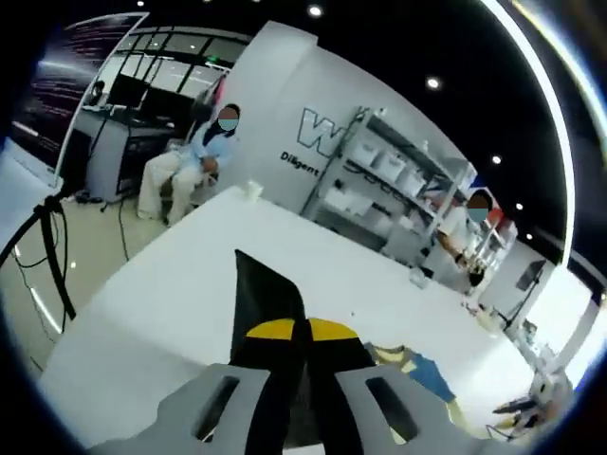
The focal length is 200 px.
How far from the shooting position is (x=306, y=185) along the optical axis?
101.87 inches

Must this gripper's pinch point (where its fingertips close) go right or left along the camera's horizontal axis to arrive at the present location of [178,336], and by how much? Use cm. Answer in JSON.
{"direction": "left", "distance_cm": 17.5}

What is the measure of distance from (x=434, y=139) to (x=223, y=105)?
3086 millimetres

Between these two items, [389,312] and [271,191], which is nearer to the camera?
[389,312]

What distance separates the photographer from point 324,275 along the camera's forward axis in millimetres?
582

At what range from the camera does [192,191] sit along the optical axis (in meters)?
1.447

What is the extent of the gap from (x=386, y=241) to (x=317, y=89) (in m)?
2.134

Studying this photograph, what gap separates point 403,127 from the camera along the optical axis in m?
2.418

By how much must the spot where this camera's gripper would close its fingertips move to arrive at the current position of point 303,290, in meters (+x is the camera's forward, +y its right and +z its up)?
(0.338, -0.009, -0.099)

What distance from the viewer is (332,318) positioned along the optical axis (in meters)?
0.415

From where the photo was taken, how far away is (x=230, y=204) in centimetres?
70.2

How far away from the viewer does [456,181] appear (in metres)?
2.077

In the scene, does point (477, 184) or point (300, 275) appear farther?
point (477, 184)

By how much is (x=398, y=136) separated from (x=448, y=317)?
1.969m

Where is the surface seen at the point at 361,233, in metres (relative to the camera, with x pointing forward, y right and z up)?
(2.688, 0.739, -0.087)

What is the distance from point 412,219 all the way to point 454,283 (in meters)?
1.626

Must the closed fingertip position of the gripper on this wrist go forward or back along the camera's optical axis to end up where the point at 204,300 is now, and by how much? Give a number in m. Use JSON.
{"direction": "forward", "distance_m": 0.165}

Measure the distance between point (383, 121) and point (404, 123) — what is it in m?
0.946

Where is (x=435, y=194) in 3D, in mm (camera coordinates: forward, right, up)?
(2623, 1968, 499)

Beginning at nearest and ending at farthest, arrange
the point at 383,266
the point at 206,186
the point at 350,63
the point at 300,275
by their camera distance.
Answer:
the point at 300,275 → the point at 383,266 → the point at 206,186 → the point at 350,63

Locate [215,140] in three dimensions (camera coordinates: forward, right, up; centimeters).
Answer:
(161.2, -85.4, 80.4)

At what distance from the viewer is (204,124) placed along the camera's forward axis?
1.606 metres

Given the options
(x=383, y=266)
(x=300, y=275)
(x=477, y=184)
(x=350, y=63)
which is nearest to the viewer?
(x=300, y=275)

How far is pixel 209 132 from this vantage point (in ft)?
5.234

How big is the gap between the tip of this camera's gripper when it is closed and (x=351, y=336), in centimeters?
4.8

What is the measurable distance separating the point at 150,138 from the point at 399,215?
9.755 ft

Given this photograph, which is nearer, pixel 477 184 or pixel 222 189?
pixel 222 189
